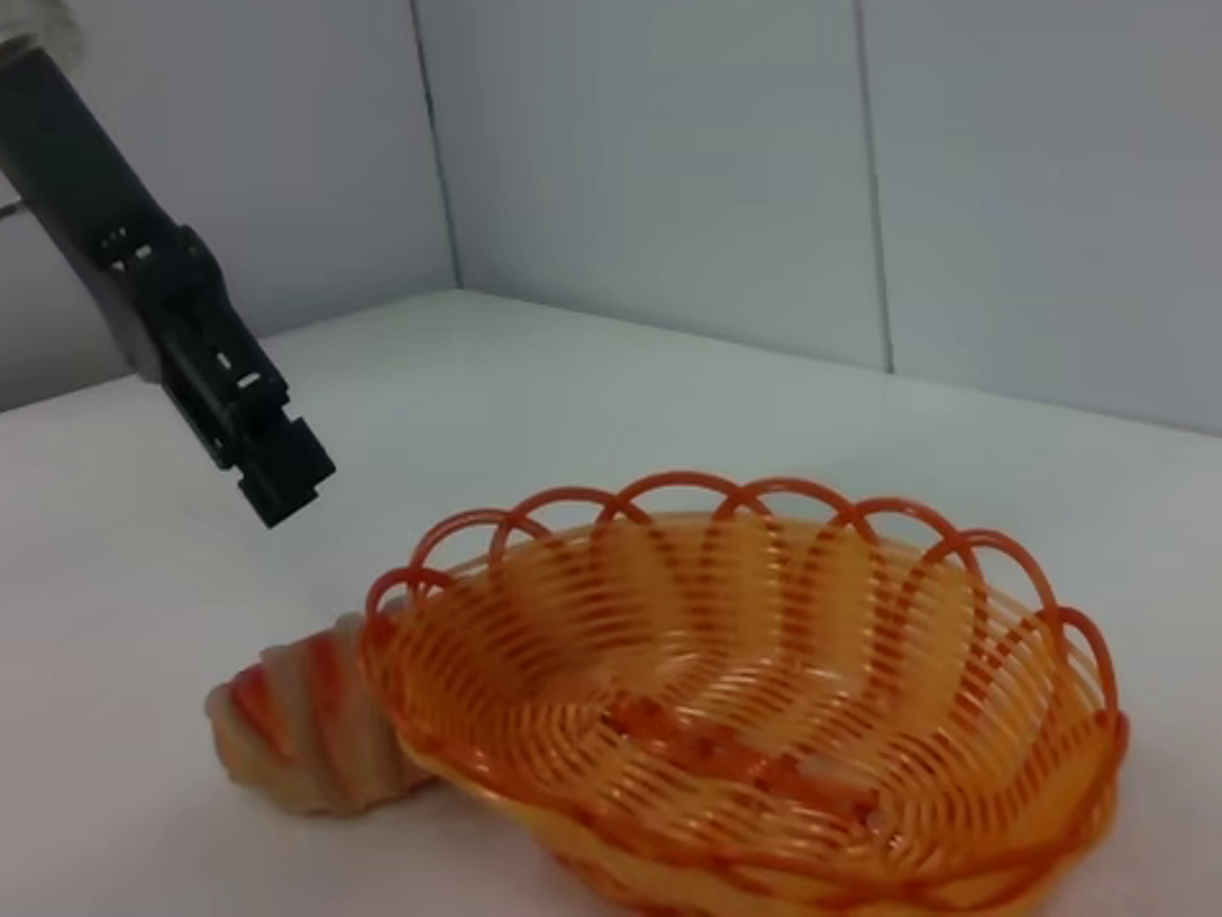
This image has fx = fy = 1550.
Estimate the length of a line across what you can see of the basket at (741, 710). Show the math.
Real size: about 16.9 cm
Edges: (380, 695), (1115, 695)
Size in pixels = 1115 - 380 = 735 px
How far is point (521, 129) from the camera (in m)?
0.912
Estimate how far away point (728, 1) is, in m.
0.729
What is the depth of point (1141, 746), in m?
0.390
